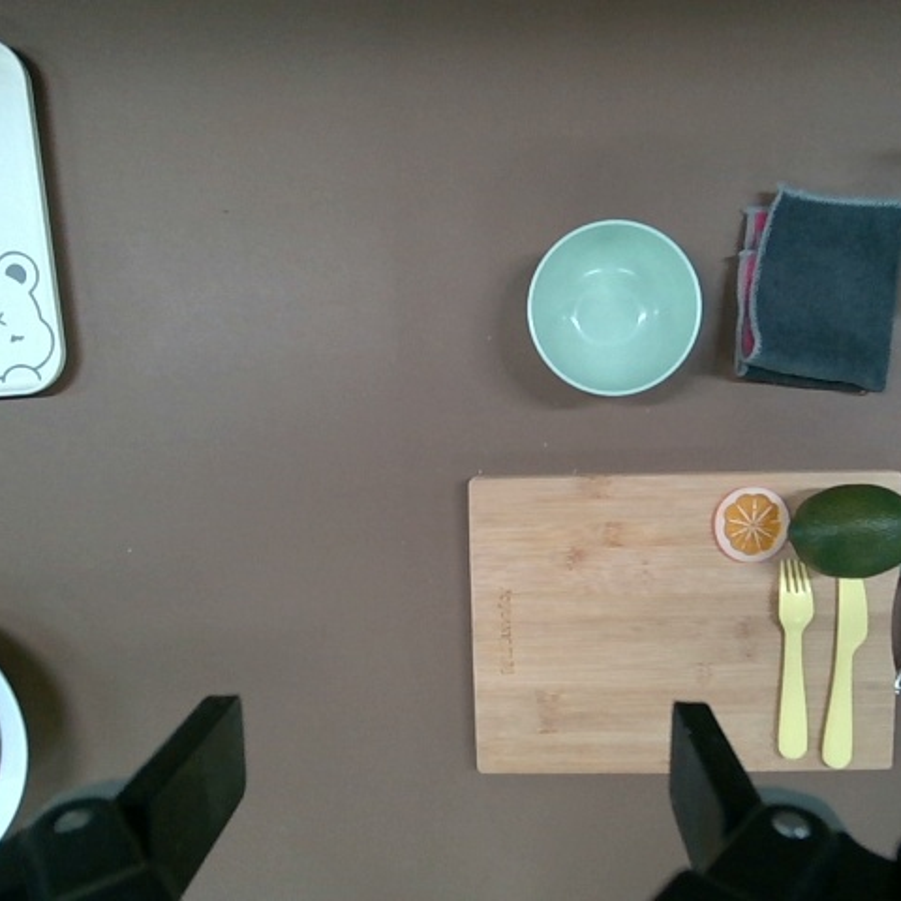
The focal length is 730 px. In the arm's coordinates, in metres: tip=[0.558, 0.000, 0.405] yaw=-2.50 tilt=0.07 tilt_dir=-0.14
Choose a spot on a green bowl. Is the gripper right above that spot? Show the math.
Green bowl: at (612, 295)
Spot straight below the gripper: (516, 495)
Offset right in the image ≈ 0.073 m
Offset up in the image ≈ 0.149 m
Image right, in the arm's axes = (cos(yaw), sin(yaw)) = (cos(-2.50), sin(-2.50)) = (-0.801, -0.598)
Image up, in the arm's axes = (-sin(yaw), cos(yaw)) = (0.598, -0.801)
Move = offset right * image right + offset up * image up = 0.073 * (-0.801, -0.598) + 0.149 * (0.598, -0.801) = (0.031, -0.163) m
Target = tip + move = (0.558, 0.000) + (0.031, -0.163) = (0.589, -0.163) m
Distance to move = sqrt(0.031^2 + (-0.163)^2) = 0.166 m
Lined up (within 0.02 m)? 0.166 >= 0.02, so no
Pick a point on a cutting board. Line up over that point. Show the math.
Cutting board: at (612, 610)
Spot straight below the gripper: (516, 495)
Offset right in the image ≈ 0.073 m
Offset up in the image ≈ -0.091 m
Image right, in the arm's axes = (cos(yaw), sin(yaw)) = (cos(-2.50), sin(-2.50)) = (-0.801, -0.598)
Image up, in the arm's axes = (-sin(yaw), cos(yaw)) = (0.598, -0.801)
Move = offset right * image right + offset up * image up = 0.073 * (-0.801, -0.598) + (-0.091) * (0.598, -0.801) = (-0.113, 0.029) m
Target = tip + move = (0.558, 0.000) + (-0.113, 0.029) = (0.445, 0.029) m
Distance to move = sqrt((-0.113)^2 + 0.029^2) = 0.117 m
Lined up before moving (within 0.02 m)? 0.117 >= 0.02, so no
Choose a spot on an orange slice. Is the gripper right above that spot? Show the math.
Orange slice: at (751, 517)
Spot straight below the gripper: (516, 495)
Offset right in the image ≈ 0.177 m
Offset up in the image ≈ -0.017 m
Image right, in the arm's axes = (cos(yaw), sin(yaw)) = (cos(-2.50), sin(-2.50)) = (-0.801, -0.598)
Image up, in the arm's axes = (-sin(yaw), cos(yaw)) = (0.598, -0.801)
Move = offset right * image right + offset up * image up = 0.177 * (-0.801, -0.598) + (-0.017) * (0.598, -0.801) = (-0.152, -0.092) m
Target = tip + move = (0.558, 0.000) + (-0.152, -0.092) = (0.406, -0.092) m
Distance to move = sqrt((-0.152)^2 + (-0.092)^2) = 0.178 m
Lined up (within 0.02 m)? 0.178 >= 0.02, so no
